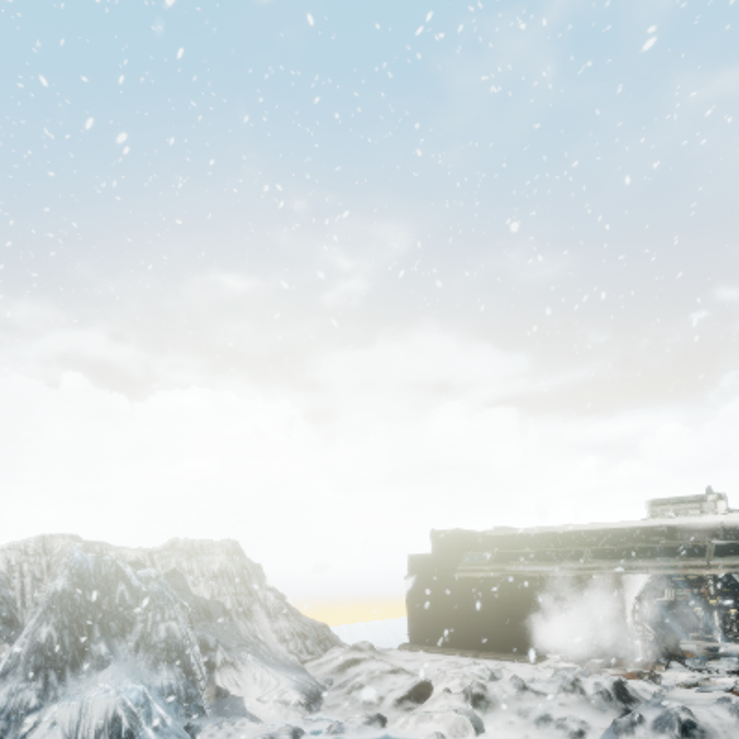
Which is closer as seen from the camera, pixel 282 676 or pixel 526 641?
pixel 282 676

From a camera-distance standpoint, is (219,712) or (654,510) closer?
(219,712)

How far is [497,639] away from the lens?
2124 centimetres

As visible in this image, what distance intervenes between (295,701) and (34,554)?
12470 mm

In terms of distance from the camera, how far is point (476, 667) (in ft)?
58.4

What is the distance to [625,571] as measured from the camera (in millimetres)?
19542

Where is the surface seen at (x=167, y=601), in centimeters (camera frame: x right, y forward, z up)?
(-710, 1905, -828)

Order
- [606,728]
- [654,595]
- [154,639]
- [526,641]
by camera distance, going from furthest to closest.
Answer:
[654,595]
[526,641]
[154,639]
[606,728]

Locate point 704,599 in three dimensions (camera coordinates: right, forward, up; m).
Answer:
(13.44, 25.04, -9.71)

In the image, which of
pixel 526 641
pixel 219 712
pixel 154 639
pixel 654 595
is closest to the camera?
pixel 219 712

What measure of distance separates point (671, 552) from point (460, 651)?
31.9 feet

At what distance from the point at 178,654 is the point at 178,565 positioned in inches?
253

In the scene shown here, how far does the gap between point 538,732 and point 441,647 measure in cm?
832

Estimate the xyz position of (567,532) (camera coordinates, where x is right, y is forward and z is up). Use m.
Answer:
(7.52, 23.50, -6.63)

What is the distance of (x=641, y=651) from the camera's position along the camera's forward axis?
1842cm

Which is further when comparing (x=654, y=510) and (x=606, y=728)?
(x=654, y=510)

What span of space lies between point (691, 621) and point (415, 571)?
11.4 metres

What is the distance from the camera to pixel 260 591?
2315 centimetres

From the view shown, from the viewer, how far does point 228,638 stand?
20.2 m

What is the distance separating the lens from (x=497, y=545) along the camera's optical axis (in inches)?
970

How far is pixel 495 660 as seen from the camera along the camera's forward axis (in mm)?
20276

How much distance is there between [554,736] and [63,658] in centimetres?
1365

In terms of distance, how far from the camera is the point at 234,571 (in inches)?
912
